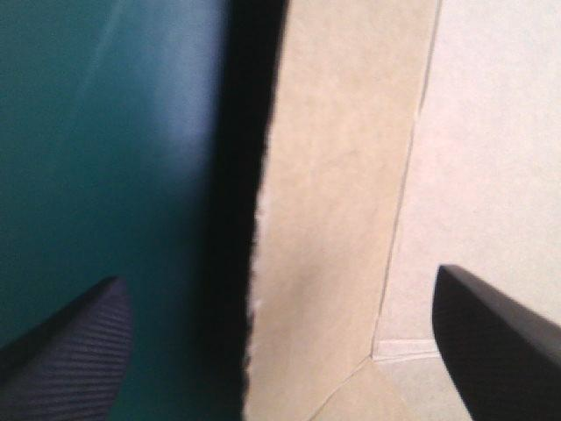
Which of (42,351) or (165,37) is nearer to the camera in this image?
(42,351)

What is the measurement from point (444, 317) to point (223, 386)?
0.11 m

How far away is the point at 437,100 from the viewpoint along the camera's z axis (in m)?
0.19

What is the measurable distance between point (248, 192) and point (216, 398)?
0.299ft

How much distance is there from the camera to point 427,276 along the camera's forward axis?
8.13 inches

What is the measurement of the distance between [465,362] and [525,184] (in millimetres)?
138

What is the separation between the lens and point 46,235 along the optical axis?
15.6 cm

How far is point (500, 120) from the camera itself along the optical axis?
0.20 meters

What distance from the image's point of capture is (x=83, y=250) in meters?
0.16

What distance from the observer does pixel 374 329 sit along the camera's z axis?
0.668 ft

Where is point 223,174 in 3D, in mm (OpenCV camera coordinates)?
(-21, -6, 169)

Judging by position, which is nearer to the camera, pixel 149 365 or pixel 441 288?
pixel 441 288

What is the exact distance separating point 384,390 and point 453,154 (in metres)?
0.11

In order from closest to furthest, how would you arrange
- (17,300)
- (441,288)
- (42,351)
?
(42,351) → (441,288) → (17,300)

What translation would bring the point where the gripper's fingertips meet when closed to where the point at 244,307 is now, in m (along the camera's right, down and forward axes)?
(-0.015, 0.019, 0.064)

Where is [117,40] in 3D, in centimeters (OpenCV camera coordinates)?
(-5.4, -5.1, 14.9)

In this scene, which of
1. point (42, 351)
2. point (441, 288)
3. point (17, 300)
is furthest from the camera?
point (17, 300)

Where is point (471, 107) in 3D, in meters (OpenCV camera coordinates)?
(0.086, -0.036, 0.193)

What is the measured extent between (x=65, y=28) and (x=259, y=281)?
10.5 cm

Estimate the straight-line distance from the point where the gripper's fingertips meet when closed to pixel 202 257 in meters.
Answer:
0.06

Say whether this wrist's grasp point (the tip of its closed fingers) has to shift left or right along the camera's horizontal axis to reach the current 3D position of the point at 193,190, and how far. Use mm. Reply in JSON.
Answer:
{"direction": "left", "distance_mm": 34}

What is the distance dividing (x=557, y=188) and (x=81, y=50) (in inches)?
8.68

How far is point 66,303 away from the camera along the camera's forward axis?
16.2 cm

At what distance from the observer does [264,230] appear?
0.11m

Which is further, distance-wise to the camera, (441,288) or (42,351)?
(441,288)

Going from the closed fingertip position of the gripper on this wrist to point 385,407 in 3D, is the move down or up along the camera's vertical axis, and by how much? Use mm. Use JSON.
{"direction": "down", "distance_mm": 65}

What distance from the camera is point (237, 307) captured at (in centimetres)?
18.2
